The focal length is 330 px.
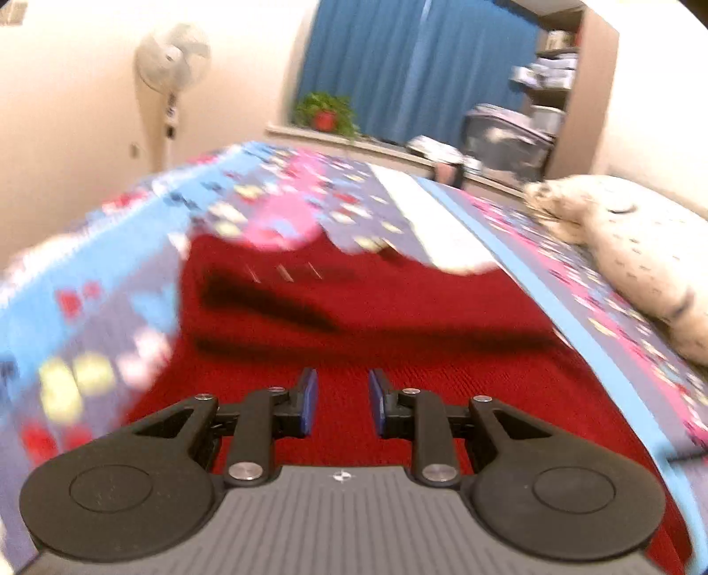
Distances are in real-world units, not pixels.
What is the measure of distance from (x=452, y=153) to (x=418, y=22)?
1.14 m

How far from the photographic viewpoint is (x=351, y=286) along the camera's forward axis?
1.188 feet

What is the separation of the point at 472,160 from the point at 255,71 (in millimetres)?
1485

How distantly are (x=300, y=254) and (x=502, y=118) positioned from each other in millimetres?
2013

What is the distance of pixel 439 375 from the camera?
281mm

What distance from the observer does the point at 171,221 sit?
0.45 metres

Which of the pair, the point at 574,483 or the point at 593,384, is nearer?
the point at 574,483

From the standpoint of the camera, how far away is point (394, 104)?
6.976ft

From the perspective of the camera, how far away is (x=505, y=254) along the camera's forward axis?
2.396 ft

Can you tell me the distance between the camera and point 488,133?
72.09 inches

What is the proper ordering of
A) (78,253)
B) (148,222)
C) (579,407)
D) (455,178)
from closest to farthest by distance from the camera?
(579,407), (78,253), (148,222), (455,178)

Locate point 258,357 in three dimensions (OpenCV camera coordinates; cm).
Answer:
(-6.8, 4.7, 24.7)

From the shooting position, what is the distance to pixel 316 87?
207.0 cm

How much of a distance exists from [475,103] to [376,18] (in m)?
1.01

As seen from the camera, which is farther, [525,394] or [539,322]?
[539,322]

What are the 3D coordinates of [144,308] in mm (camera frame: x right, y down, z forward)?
(-194, 11, 276)

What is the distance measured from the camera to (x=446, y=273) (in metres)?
0.46
